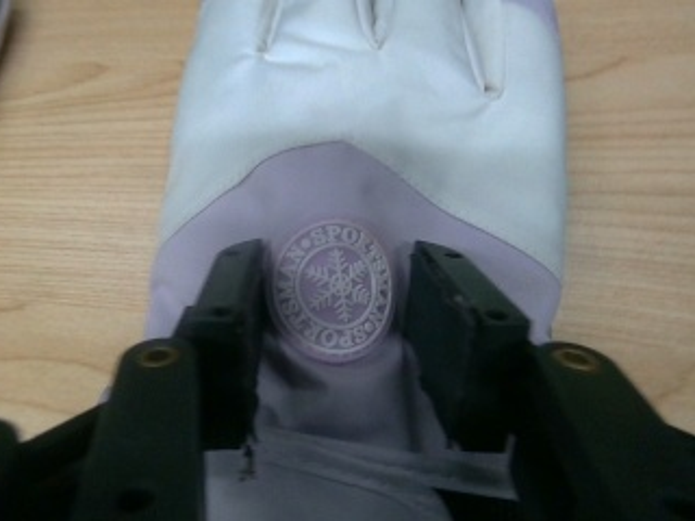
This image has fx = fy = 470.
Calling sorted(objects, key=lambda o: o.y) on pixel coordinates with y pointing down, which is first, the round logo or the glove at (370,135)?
the glove

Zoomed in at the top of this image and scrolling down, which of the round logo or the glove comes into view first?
the glove

